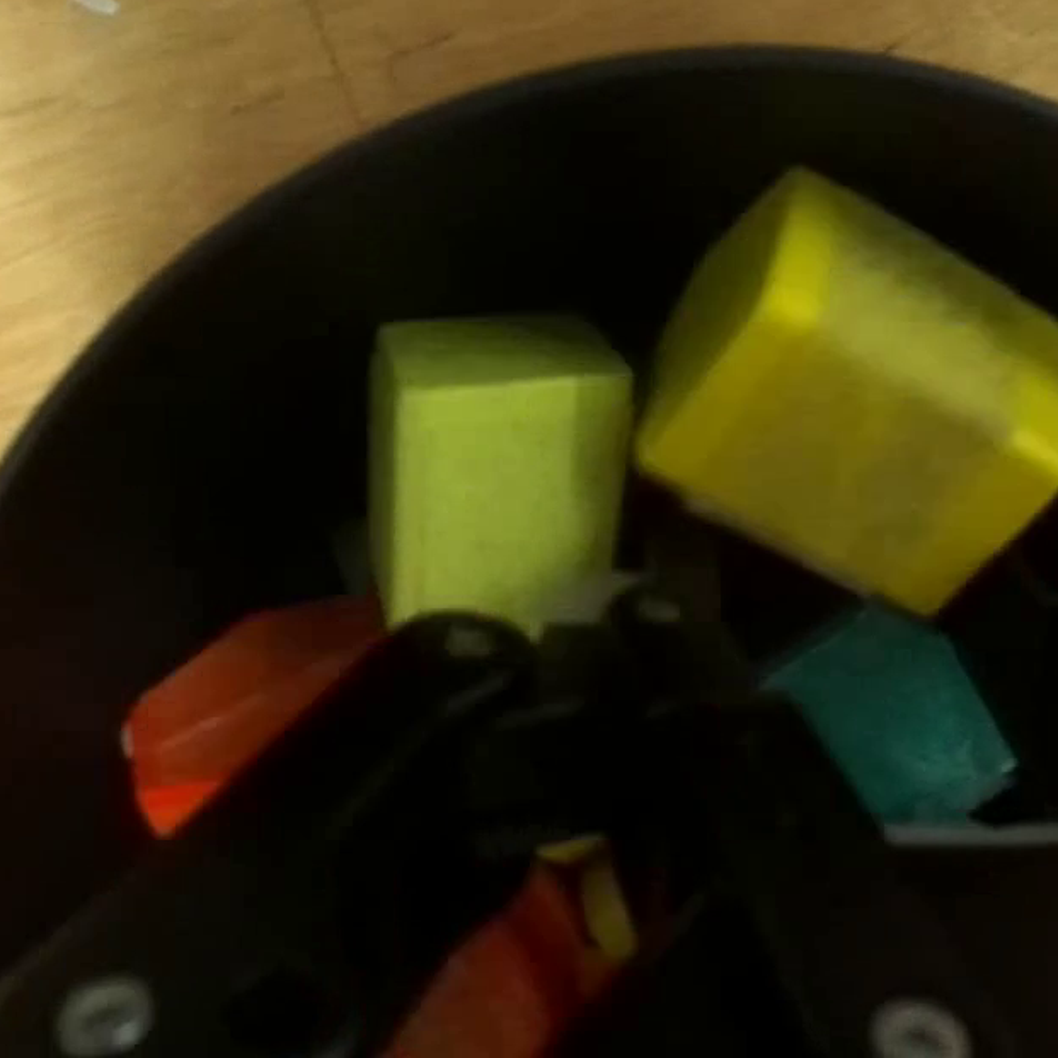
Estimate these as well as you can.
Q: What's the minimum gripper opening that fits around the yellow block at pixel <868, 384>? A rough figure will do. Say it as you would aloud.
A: Forty-nine millimetres.
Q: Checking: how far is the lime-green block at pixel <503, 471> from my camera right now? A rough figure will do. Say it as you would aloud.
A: One hundred forty-six millimetres.
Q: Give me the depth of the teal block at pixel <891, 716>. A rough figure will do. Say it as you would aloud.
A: One hundred sixty millimetres.
